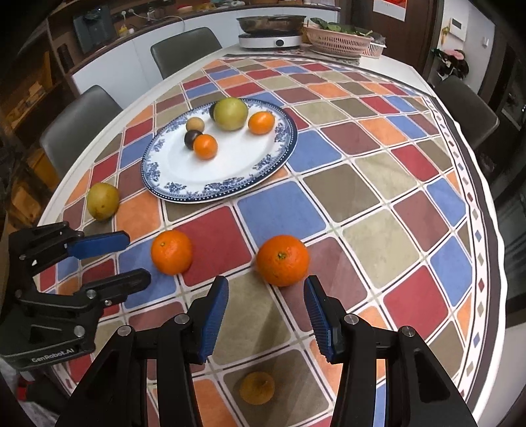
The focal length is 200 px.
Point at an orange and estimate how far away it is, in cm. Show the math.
Position in the image: (282, 260)
Endpoints: (260, 273), (305, 247)
Size in the image = √((305 - 260)² + (273 - 247)²) = 52 px
Actual size ≈ 3.9 cm
Distance = focal length · actual size / size in the image = 200 · 3.9 / 52 = 15.0 cm
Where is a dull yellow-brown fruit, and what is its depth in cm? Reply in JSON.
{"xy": [256, 390], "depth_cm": 10.6}
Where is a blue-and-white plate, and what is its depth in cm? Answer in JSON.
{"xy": [172, 171], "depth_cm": 23.3}
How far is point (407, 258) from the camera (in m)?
0.165
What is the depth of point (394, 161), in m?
0.227
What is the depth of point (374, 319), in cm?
14.3
